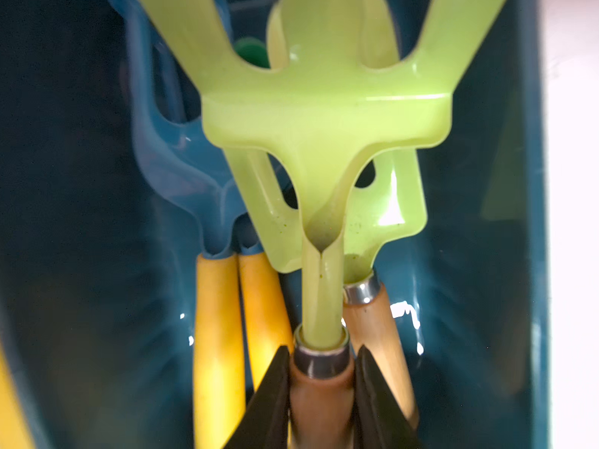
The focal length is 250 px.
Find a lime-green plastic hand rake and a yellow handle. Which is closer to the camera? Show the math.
Lime-green plastic hand rake: at (325, 112), depth ≈ 7.2 cm
Yellow handle: at (219, 386), depth ≈ 11.8 cm
Comparison: 7.2 < 11.8
Closer to the camera: lime-green plastic hand rake
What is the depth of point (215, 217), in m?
0.12
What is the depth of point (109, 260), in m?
0.11
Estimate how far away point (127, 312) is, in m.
0.12
